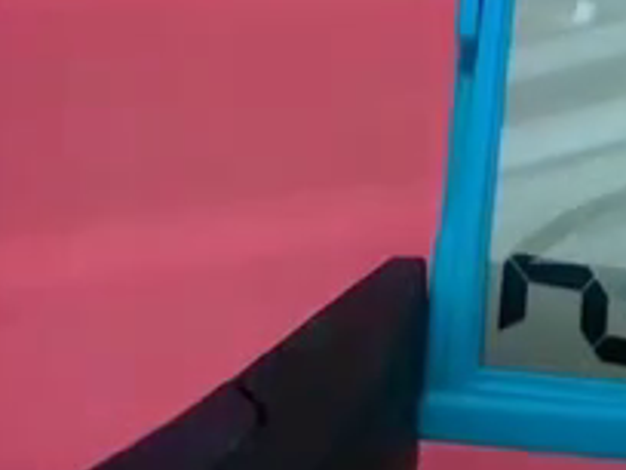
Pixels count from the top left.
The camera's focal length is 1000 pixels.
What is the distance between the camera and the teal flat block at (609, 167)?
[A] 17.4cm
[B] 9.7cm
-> [B]
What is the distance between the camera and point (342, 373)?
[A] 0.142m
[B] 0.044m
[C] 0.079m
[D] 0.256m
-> [C]
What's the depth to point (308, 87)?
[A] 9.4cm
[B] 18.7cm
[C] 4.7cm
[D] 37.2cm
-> [B]
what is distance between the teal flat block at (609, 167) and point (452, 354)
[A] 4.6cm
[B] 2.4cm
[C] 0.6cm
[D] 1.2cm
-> [B]
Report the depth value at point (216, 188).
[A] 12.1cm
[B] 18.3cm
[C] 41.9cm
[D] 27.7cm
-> [B]
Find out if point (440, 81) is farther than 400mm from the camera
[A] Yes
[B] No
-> [B]
